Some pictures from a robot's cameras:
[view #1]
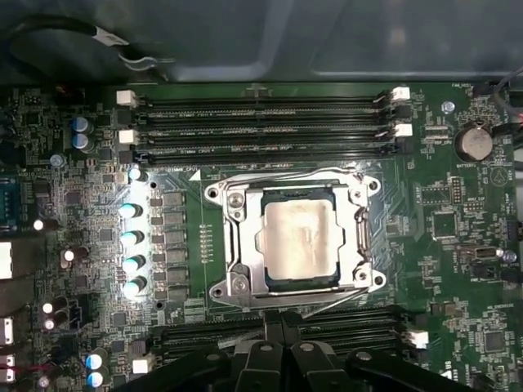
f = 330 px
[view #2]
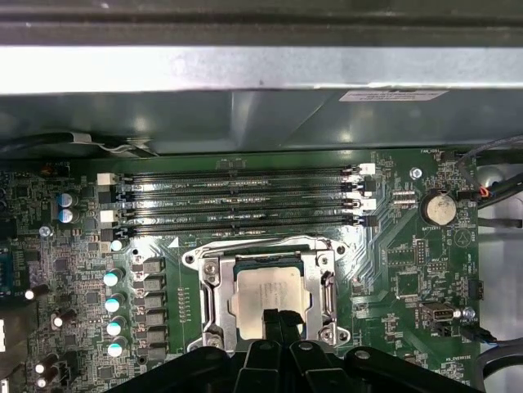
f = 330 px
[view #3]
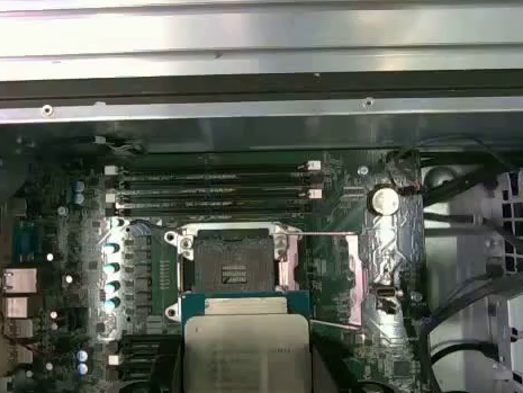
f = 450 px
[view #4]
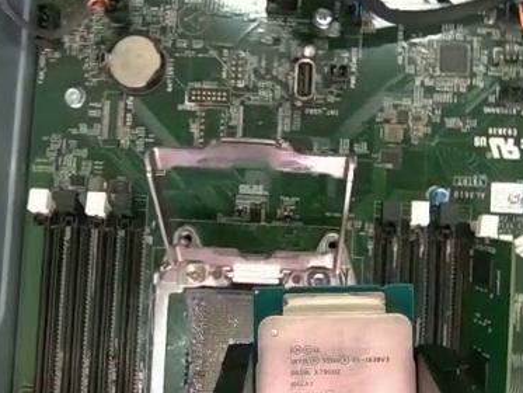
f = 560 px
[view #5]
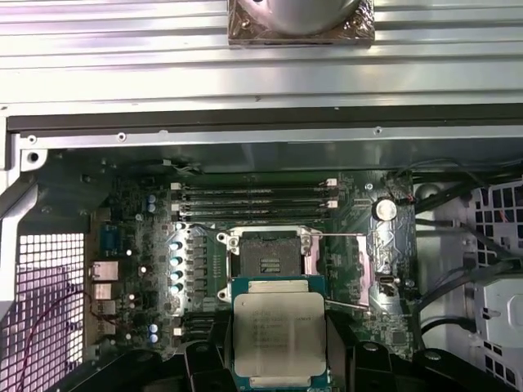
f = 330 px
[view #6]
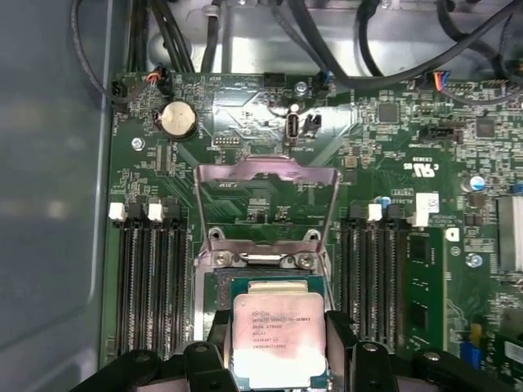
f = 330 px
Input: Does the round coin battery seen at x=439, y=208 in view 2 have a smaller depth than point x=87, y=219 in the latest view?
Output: nope
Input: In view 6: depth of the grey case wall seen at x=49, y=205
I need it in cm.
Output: 13.8
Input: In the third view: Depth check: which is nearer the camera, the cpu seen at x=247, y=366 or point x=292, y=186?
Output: cpu seen at x=247, y=366
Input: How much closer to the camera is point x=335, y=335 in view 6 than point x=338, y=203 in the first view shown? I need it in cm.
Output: 5.3
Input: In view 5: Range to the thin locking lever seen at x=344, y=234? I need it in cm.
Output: 31.5
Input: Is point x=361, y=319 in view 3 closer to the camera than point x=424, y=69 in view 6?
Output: nope
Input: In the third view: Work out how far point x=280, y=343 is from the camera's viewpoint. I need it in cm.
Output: 15.4
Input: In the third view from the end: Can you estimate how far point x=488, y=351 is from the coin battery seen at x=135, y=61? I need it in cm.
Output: 16.4
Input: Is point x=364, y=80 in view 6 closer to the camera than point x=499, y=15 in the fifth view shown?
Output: yep
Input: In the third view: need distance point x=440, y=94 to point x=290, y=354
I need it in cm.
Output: 12.5
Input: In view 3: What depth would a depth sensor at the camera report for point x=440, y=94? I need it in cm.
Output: 19.7
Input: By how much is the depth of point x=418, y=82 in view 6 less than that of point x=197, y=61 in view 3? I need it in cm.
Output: 17.6
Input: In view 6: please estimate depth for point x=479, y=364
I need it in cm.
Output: 16.9
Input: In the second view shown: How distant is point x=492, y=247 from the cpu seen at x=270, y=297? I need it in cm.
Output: 16.9
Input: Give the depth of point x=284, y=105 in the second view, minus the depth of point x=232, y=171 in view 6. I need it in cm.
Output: -3.1
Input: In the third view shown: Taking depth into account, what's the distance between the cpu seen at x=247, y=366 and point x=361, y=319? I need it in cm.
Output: 20.4
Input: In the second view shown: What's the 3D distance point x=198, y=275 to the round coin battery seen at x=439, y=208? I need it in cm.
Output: 15.7
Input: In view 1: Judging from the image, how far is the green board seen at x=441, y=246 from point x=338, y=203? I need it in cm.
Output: 7.4
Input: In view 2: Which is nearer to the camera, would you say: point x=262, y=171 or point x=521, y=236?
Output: point x=262, y=171
